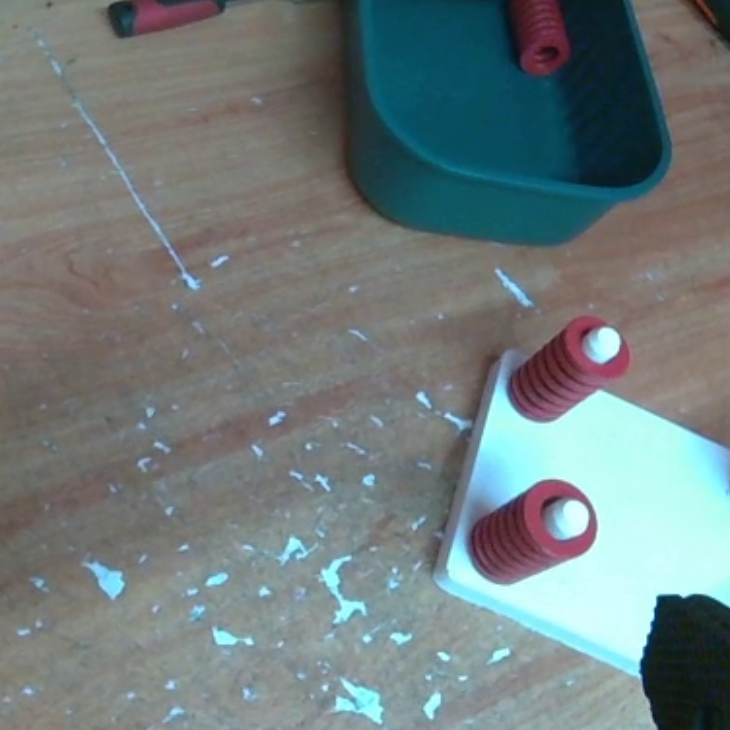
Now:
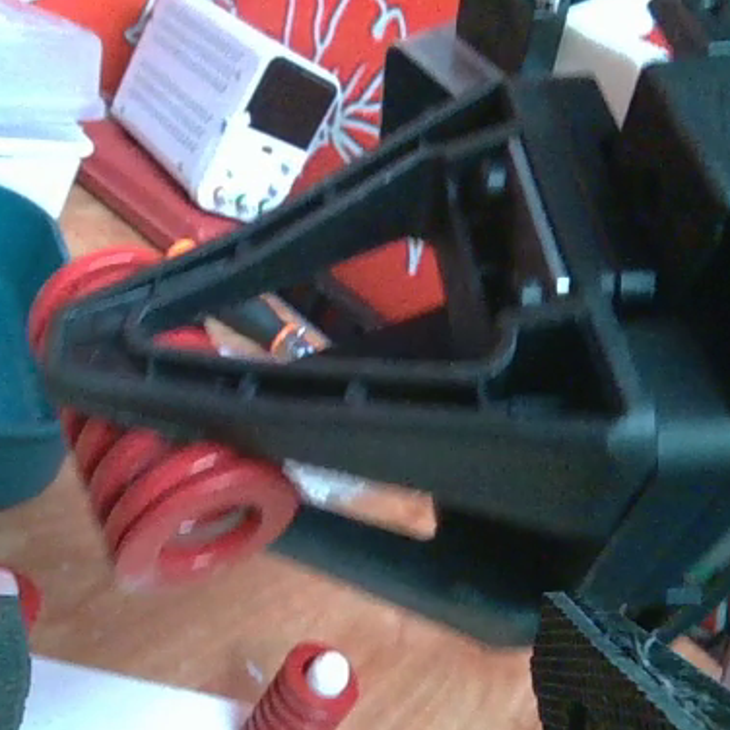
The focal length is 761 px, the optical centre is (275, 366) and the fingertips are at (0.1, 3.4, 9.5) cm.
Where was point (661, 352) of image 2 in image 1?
out of view
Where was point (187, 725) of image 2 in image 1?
[692, 461]
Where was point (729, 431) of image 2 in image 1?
out of view
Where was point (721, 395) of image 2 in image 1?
out of view
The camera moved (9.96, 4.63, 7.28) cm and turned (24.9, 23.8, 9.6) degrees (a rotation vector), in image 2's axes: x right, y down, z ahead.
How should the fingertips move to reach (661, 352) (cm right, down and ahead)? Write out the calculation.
Same point in image 1: out of view, so can't triangulate
Depth ≈ 8.4 cm
Right of the camera = (x - centre x) · depth / focal length = (661 - 275) · 8.4 / 761 = 4.3 cm
Down from the camera = (y - centre y) · depth / focal length = (352 - 366) · 8.4 / 761 = -0.2 cm
From the fingertips = (right, down, depth) - fingertips = (4.3, -0.2, 8.4) - (0.1, 3.4, 9.5) = (4.2, -3.6, -1.1) cm
Would the fingertips close on that exact spot? no
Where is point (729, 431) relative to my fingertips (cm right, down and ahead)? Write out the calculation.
Same point in image 1: out of view, so can't triangulate
Depth ≈ 7.9 cm
Right of the camera = (x - centre x) · depth / focal length = (729 - 275) · 7.9 / 761 = 4.7 cm
Down from the camera = (y - centre y) · depth / focal length = (431 - 366) · 7.9 / 761 = 0.7 cm
From the fingertips = (right, down, depth) - fingertips = (4.7, 0.7, 7.9) - (0.1, 3.4, 9.5) = (4.6, -2.7, -1.6) cm
Would the fingertips close on that exact spot? no
